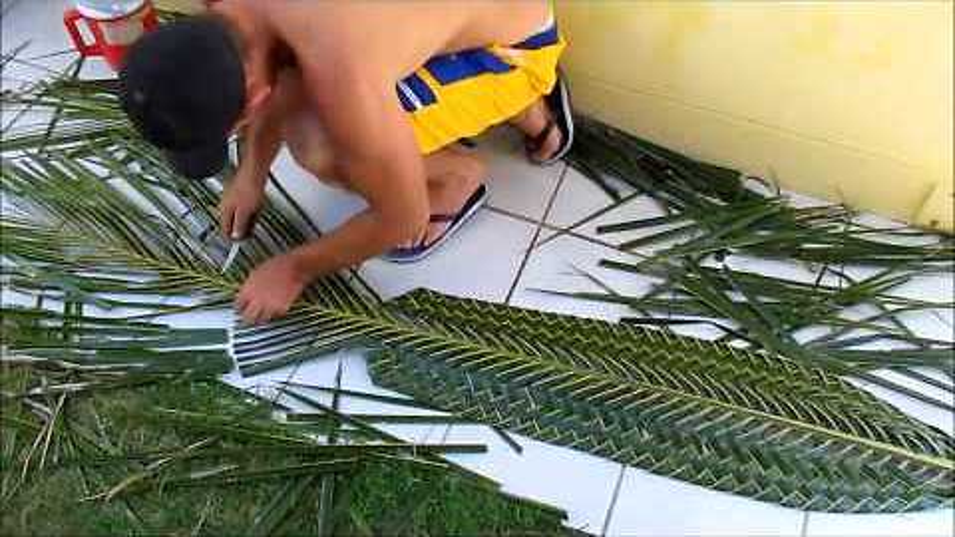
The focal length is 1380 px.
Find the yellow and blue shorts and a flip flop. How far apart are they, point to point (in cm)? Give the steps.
Yellow and blue shorts: pixel (478, 88), depth ~ 244.5 cm
Flip flop: pixel (444, 235), depth ~ 262.0 cm
Gap in the image plane ~ 26.5 cm
Depth gap = 262.0 - 244.5 = 17.5 cm
Distance = sqrt(gap in the image plane**2 + depth gap**2) = sqrt(26.5**2 + 17.5**2) = 31.8 cm
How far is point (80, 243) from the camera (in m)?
2.558
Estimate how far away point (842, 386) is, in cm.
237.2
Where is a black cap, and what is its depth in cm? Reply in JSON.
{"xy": [186, 92], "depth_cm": 199.0}
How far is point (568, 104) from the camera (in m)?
2.665
